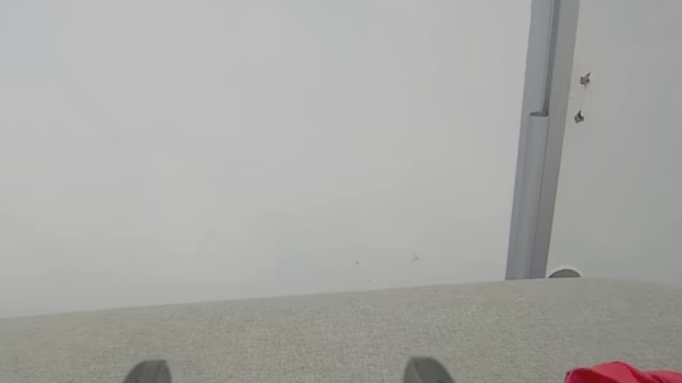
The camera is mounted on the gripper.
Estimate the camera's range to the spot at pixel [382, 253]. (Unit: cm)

around 64.9 cm

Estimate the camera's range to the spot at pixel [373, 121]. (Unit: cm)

around 60.3 cm

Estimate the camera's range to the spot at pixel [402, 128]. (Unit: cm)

around 60.8 cm

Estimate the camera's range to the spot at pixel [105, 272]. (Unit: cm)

around 62.2 cm

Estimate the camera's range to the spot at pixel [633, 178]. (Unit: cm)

around 65.9 cm

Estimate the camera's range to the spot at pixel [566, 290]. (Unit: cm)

around 46.3 cm

